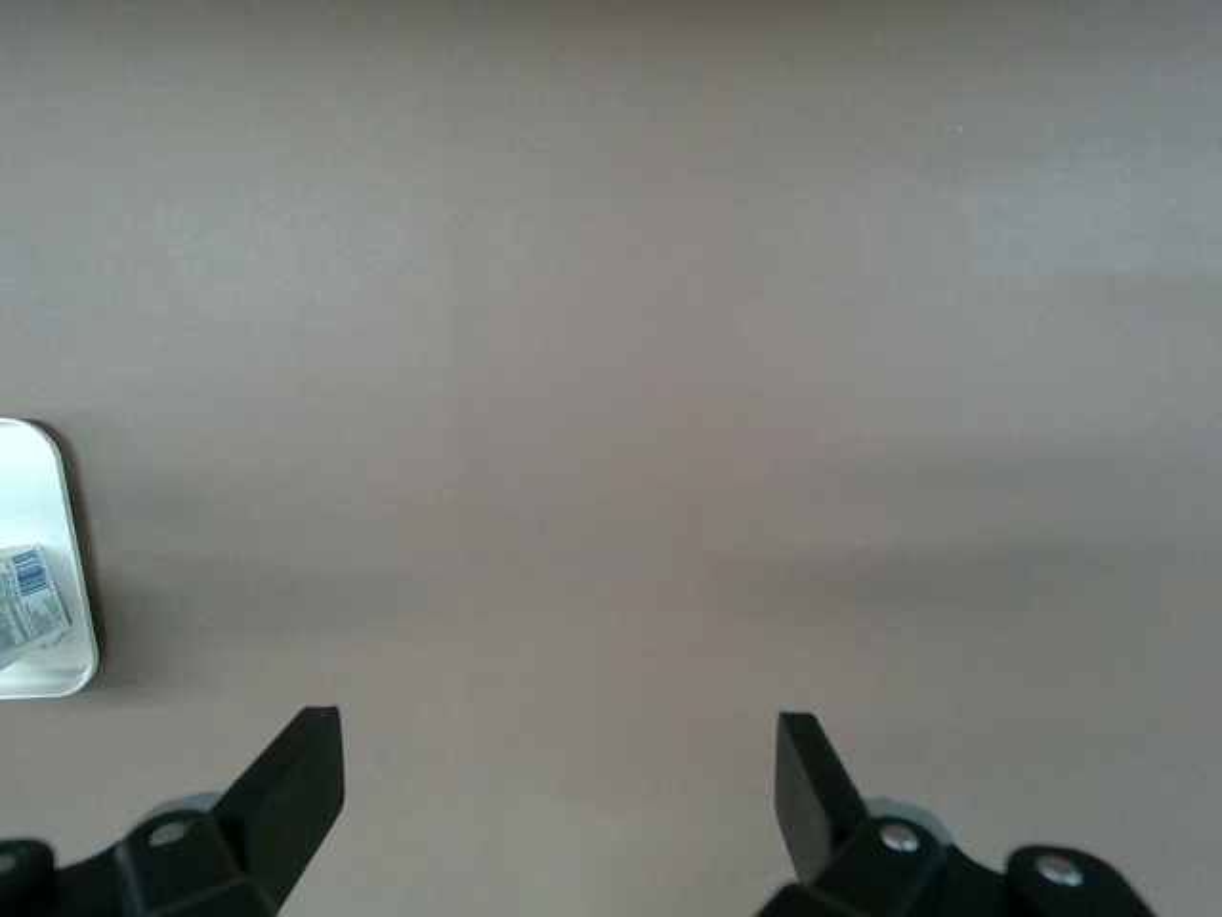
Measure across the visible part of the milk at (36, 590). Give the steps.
Real size: about 8.0 cm
Edge pixels: (36, 545), (36, 652)
Size in the image = 652 - 545 = 107 px
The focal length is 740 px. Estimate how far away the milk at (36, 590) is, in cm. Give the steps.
Depth = focal length * real size / size in the image = 740 * 8.0 / 107 = 55.3 cm
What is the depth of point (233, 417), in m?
0.543
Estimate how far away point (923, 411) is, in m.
0.528
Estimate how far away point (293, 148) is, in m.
0.508
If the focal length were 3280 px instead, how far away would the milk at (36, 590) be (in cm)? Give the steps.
Depth = focal length * real size / size in the image = 3280 * 8.0 / 107 = 245.2 cm
